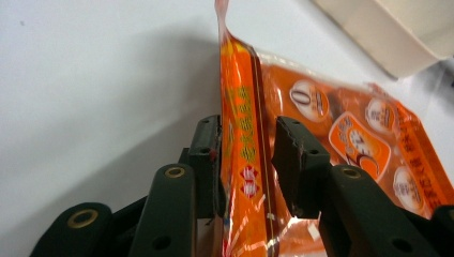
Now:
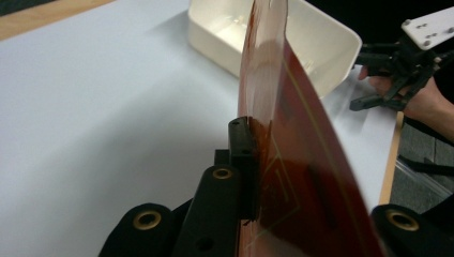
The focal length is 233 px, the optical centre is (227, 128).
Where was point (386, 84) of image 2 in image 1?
out of view
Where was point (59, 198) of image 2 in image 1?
[160, 84]
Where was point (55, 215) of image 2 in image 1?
[156, 101]
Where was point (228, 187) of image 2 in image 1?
on the gripper
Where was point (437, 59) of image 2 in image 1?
out of view
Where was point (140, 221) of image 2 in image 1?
on the gripper
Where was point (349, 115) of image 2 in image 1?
[443, 94]
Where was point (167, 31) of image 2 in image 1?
out of view
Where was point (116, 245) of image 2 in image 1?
on the gripper
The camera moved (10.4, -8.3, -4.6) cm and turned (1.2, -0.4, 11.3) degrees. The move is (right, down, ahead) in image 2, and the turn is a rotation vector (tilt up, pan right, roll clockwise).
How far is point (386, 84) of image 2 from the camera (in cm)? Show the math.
In image 1: out of view, so can't triangulate
Depth by eye ≈ 38.4 cm
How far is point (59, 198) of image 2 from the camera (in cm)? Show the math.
In image 1: (160, 84)
Lens distortion: small
Corrected for the turn = (160, 84) rotated by (-1.2, 0.4, -11.3) degrees = (155, 103)
Shift in x = 155 - 59 = 96 px
Pixels from centre = 155 - 227 = -72 px
Depth = (focal length · move right - pixels from centre · move ahead) / shift = (233 · 10.4 - (-72) · (-4.6)) / 96 = (2423.2 - 331.2) / 96 = 2092 / 96 = 21.8 cm
